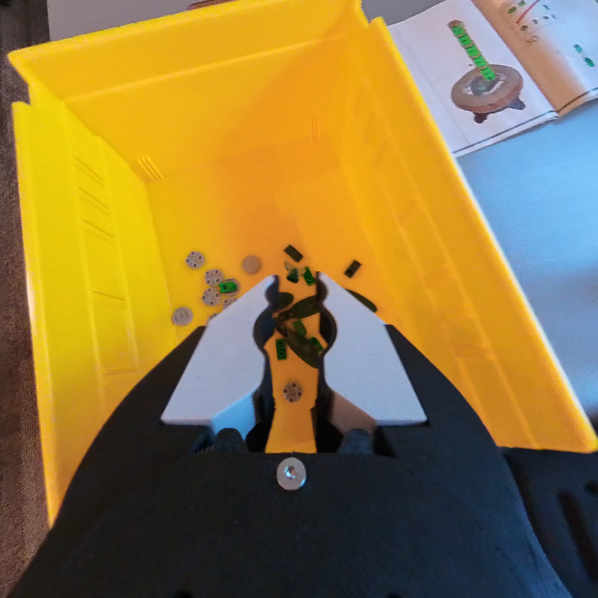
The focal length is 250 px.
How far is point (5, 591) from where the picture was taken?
2.487ft

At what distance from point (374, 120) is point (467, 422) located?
19.0cm

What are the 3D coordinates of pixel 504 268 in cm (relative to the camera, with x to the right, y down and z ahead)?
(9.5, -1.4, 11.6)

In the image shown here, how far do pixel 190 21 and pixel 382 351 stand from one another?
0.215m

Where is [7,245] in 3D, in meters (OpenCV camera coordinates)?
(-1.152, -0.212, 0.991)

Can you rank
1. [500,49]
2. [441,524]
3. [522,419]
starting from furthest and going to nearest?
[500,49], [522,419], [441,524]

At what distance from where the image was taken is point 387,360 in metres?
0.080

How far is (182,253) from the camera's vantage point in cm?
22.3

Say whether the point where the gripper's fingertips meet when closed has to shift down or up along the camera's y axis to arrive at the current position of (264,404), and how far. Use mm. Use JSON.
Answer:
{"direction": "down", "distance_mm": 45}

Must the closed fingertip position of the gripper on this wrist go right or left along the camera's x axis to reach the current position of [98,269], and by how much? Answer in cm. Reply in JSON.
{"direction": "left", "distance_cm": 12.0}

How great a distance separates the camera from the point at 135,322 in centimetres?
16.8

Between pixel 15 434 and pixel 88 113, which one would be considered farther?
pixel 15 434

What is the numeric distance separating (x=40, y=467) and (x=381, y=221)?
127.0cm

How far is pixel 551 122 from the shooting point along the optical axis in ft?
0.831

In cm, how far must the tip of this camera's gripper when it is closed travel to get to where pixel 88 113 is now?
18.8

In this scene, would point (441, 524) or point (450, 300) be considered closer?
point (441, 524)

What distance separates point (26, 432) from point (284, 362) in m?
1.184

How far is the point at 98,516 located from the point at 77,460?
0.293ft

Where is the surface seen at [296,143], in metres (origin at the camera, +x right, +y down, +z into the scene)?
(-0.003, -0.153, 0.246)

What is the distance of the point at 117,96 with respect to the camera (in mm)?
172

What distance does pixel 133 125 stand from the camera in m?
0.191

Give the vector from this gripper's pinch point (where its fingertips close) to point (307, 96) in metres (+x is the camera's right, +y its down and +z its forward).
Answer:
(0.007, -0.155, 0.056)

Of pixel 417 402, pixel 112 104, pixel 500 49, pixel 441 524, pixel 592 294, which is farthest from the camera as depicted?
pixel 500 49

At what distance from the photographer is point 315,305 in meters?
0.210

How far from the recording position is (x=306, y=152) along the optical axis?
24.4 centimetres

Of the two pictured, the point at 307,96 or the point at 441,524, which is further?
the point at 307,96

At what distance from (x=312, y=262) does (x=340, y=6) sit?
16.8cm
